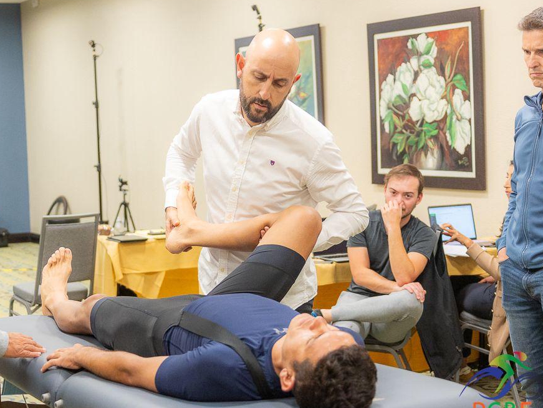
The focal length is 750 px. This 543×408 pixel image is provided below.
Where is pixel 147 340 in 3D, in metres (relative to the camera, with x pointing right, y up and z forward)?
(-0.34, -0.37, 2.04)

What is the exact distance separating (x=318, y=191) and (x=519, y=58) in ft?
6.91

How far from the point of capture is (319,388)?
155cm

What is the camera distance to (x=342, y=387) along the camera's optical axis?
1.56 meters

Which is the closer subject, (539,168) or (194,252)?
(539,168)

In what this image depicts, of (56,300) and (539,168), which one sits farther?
(56,300)

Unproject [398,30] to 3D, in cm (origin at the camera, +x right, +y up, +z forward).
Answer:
(74, 101, 440)

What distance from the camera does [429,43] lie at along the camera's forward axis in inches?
167

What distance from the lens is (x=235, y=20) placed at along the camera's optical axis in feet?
18.6

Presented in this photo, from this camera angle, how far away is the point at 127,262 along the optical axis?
423cm

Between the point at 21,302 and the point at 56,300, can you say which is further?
the point at 21,302

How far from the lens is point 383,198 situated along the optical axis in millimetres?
4647

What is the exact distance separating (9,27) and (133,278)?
578cm

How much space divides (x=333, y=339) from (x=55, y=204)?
734 cm

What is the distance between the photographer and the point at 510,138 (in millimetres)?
3909

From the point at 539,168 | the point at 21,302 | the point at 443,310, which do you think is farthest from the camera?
the point at 21,302

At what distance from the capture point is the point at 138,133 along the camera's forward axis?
6908mm

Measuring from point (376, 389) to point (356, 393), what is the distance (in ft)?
0.50

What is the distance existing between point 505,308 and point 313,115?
115 inches

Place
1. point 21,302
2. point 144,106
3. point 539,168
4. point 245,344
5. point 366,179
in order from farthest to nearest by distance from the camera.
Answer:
1. point 144,106
2. point 366,179
3. point 21,302
4. point 539,168
5. point 245,344

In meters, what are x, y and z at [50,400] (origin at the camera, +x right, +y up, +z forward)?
(-0.57, -0.51, 1.93)

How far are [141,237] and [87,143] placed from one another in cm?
377

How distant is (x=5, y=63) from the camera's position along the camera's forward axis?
8.90 metres
